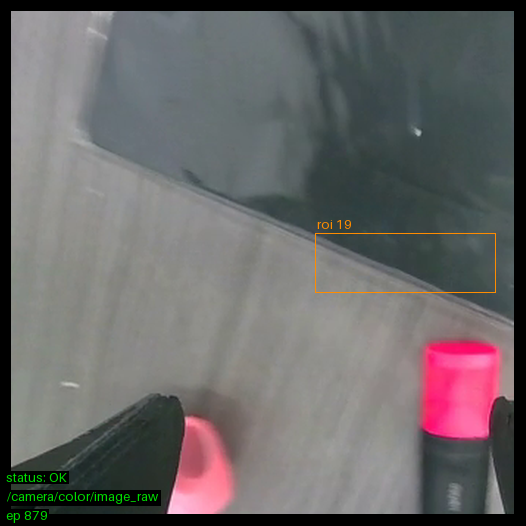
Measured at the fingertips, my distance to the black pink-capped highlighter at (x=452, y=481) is 9 cm.
